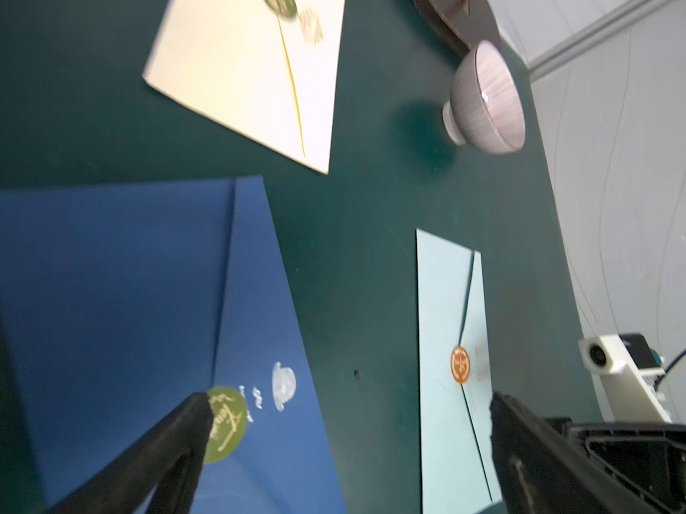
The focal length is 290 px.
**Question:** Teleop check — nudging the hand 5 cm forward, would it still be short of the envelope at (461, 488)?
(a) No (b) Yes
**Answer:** b

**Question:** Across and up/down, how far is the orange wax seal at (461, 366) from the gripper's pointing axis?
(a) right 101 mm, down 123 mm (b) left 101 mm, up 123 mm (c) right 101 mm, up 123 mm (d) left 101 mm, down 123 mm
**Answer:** a

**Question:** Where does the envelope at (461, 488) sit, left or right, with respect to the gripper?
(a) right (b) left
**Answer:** a

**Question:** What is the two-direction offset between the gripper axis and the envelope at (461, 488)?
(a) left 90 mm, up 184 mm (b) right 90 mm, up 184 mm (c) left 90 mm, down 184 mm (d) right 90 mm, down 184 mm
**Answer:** d

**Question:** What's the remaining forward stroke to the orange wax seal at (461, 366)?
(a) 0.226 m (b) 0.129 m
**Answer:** b

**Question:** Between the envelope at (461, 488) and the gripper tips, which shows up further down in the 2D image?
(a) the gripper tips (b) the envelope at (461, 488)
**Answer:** b

